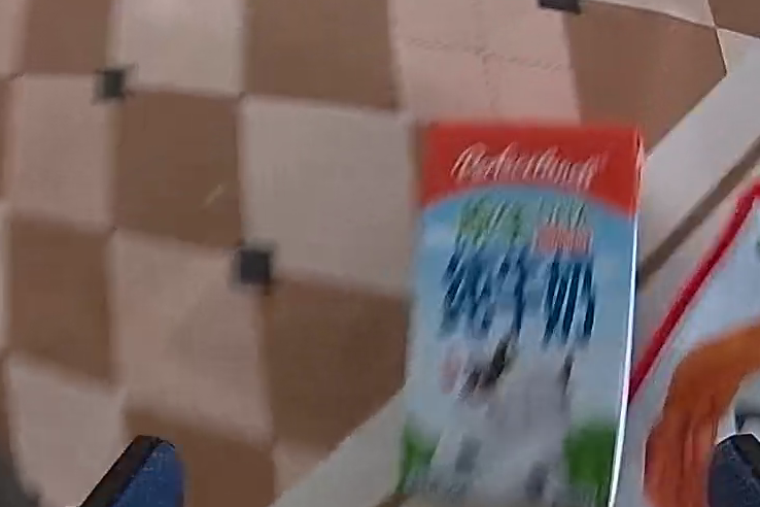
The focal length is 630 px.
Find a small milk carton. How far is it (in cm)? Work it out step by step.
Position in the image: (521, 317)
Edges: (410, 314), (632, 328)
Size in the image = sqrt((632 - 410)^2 + (328 - 314)^2) = 222 px
Actual size: about 5.0 cm
Depth = focal length * actual size / size in the image = 630 * 5.0 / 222 = 14.2 cm
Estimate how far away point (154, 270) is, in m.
0.184
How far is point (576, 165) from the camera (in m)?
0.137
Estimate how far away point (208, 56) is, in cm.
19.2
